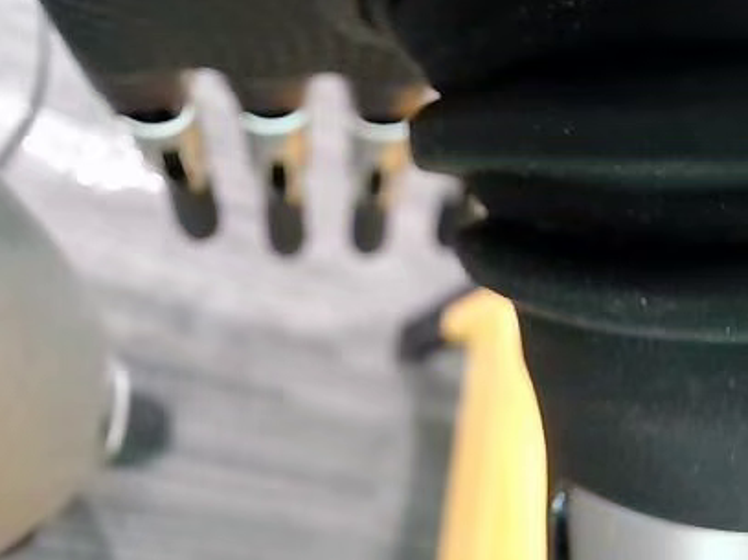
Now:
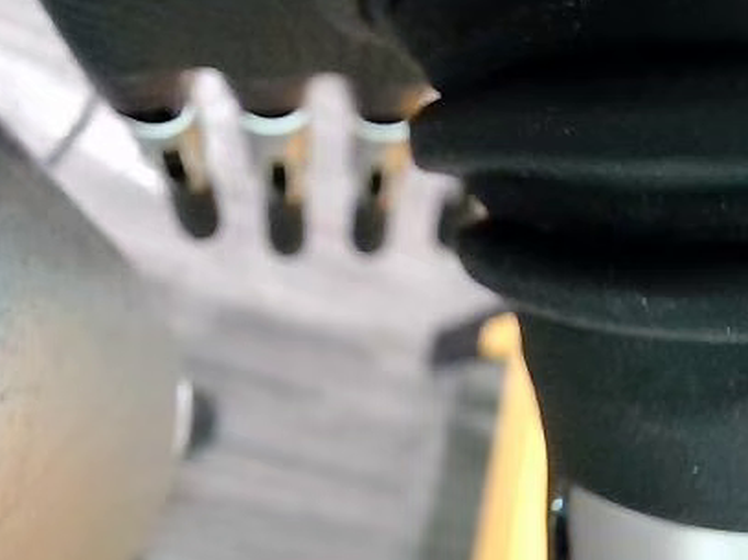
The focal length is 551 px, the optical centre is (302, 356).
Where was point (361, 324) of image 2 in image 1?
[325, 320]
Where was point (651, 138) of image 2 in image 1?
on the gripper
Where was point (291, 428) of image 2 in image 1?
[255, 430]
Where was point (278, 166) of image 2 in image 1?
on the gripper
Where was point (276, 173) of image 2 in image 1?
on the gripper
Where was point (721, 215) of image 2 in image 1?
on the gripper
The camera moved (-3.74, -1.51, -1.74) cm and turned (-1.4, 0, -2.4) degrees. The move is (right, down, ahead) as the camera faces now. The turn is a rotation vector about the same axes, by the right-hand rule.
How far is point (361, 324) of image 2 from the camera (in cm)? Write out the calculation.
Same point in image 1: (325, 320)
Lens distortion: small
Corrected for the turn = (325, 320) rotated by (1.4, 0, 2.4) degrees = (327, 307)
Shift in x = 327 - 361 = -34 px
Pixels from centre = 327 - 302 = 25 px
Depth = (focal length · move right - pixels from centre · move ahead) / shift = (551 · (-3.74) - 25 · (-1.74)) / (-34) = (-2060.74 - (-43.5)) / (-34) = -2017.24 / (-34) = 59.3 cm
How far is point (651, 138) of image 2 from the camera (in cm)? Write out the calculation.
Same point in image 1: it moves with the camera, so can't triangulate
Depth by eye ≈ 5.1 cm
